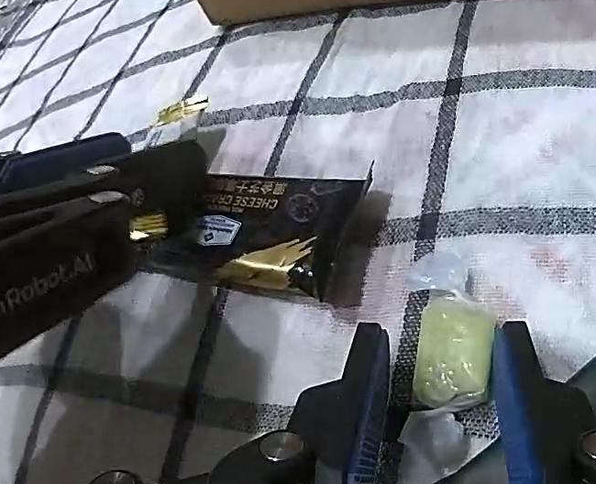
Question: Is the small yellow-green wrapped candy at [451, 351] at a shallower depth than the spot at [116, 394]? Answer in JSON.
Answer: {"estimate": true}

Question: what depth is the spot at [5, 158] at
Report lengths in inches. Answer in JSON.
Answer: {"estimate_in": 6.7}

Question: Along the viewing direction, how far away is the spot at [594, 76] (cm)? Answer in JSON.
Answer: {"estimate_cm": 15.4}

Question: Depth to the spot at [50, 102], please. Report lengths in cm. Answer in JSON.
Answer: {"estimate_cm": 28.6}

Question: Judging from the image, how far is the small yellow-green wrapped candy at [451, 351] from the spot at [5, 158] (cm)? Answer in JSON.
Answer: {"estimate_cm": 15.1}

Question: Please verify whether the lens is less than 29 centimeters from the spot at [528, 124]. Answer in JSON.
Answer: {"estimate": true}

